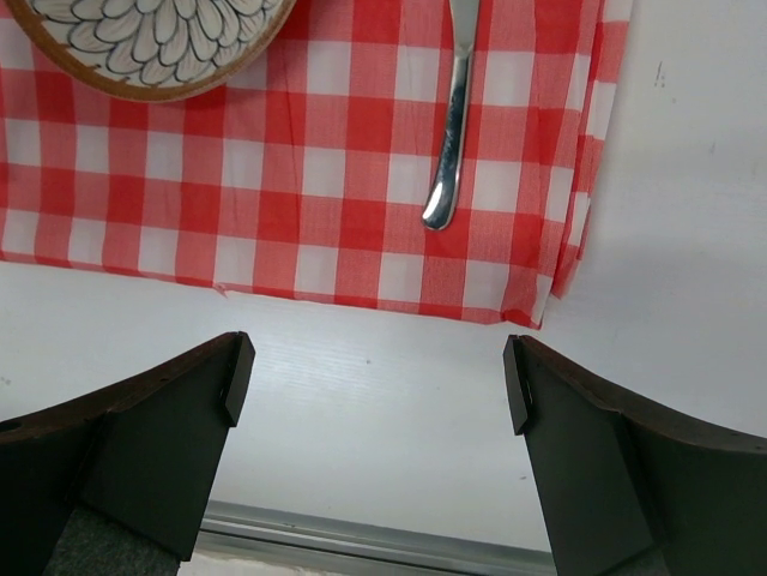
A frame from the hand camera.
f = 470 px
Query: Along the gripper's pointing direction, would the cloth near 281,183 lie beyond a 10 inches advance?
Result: No
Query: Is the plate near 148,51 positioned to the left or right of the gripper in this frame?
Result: Left
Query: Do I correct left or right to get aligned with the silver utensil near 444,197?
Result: Right
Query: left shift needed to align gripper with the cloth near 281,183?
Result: Yes
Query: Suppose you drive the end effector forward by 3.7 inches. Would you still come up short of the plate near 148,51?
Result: Yes
